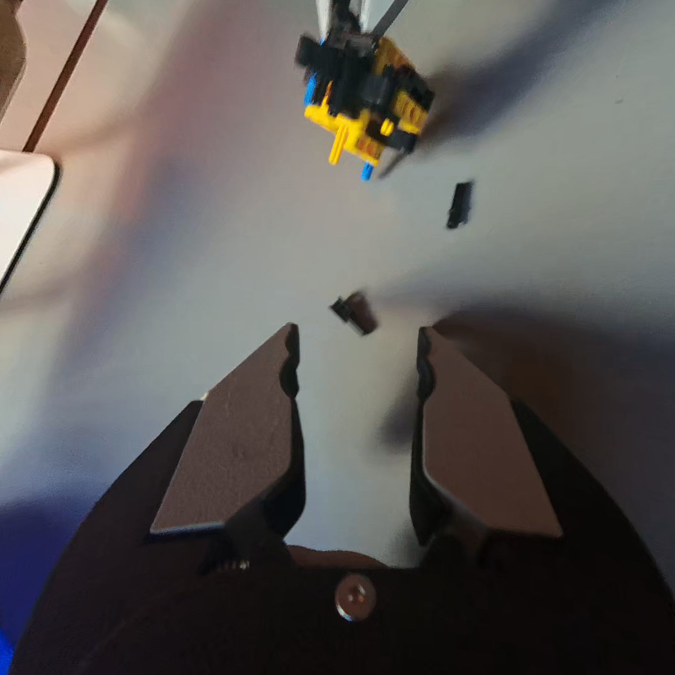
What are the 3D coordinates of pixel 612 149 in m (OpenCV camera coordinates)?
(0.121, -0.081, 0.146)

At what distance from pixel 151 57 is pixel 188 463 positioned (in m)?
0.368

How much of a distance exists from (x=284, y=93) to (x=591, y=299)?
223mm

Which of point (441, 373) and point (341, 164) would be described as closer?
point (441, 373)

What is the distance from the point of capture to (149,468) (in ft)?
0.246

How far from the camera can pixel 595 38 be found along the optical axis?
0.164 metres

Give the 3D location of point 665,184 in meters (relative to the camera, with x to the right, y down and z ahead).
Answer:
(0.134, -0.061, 0.133)

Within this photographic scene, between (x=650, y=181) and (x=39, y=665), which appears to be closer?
(x=39, y=665)

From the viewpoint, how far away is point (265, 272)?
0.199 metres

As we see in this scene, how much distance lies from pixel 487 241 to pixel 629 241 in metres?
0.054

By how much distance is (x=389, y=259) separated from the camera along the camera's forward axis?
0.172 meters

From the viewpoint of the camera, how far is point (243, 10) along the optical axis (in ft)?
0.923

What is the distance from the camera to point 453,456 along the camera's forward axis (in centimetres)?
7.3

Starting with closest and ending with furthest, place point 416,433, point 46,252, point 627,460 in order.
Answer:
point 416,433 → point 627,460 → point 46,252

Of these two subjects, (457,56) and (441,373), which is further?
(457,56)

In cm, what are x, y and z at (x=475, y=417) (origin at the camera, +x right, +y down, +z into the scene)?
(3.6, 2.1, 8.4)

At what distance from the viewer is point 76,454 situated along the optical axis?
0.213m

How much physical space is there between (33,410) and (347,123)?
10.40 inches

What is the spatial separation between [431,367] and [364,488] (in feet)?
0.236

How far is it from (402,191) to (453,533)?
16.4 cm

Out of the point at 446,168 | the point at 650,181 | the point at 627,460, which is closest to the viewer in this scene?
the point at 627,460

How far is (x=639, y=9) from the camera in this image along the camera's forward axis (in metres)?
0.160

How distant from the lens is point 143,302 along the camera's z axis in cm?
23.0
